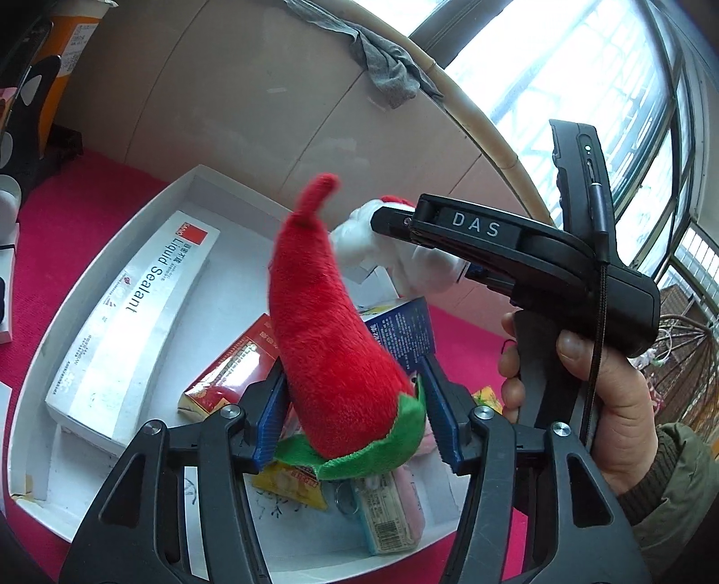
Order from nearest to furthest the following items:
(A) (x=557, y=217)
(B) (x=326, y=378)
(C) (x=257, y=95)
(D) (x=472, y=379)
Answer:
(B) (x=326, y=378) < (C) (x=257, y=95) < (D) (x=472, y=379) < (A) (x=557, y=217)

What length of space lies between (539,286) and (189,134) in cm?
32.7

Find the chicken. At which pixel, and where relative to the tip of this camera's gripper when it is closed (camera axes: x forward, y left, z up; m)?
[418, 265], offset (0.046, -0.041, 0.053)

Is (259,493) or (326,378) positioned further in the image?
(259,493)

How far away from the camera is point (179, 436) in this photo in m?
0.064

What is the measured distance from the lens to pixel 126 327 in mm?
96

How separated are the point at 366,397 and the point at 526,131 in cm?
79.0

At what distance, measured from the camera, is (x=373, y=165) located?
0.305 metres

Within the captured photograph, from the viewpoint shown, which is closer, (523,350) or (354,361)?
(354,361)

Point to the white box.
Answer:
(54, 324)

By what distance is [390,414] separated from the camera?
0.269ft

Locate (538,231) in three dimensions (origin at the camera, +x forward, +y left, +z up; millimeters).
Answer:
(86, -68, 24)

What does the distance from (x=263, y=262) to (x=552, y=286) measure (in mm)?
241

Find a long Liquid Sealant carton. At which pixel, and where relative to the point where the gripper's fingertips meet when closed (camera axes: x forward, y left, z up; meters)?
(130, 324), offset (-0.032, 0.107, 0.021)

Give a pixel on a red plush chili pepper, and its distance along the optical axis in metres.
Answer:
(328,342), 0.093 metres

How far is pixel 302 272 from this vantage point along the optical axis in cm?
10.0

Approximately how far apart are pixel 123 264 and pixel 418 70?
1.108ft

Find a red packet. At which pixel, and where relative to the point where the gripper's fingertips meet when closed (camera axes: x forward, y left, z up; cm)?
(229,373), offset (-0.2, 6.5, -0.6)

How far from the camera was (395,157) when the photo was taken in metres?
0.304

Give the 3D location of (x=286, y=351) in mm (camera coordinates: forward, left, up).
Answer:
(96, 25, -20)

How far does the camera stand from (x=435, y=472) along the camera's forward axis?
0.582 ft

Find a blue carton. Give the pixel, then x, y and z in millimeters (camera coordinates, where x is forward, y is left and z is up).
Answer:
[405,328], at (190, -34, -24)

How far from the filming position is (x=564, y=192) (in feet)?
0.313
